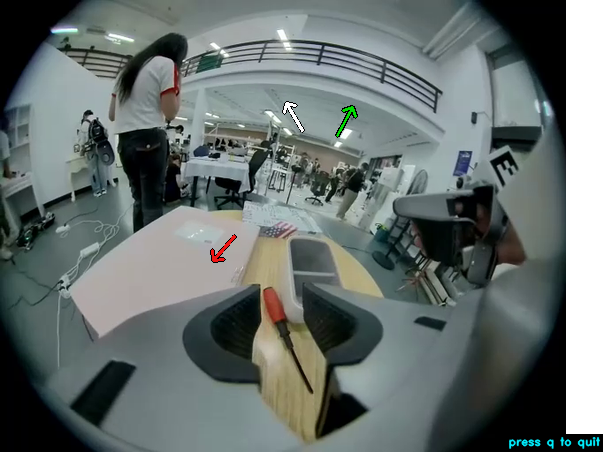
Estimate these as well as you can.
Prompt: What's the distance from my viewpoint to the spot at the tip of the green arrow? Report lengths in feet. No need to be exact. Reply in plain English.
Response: About 7 ft.

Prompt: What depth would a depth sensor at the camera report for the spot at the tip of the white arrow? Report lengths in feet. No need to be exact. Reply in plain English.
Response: Around 10 ft.

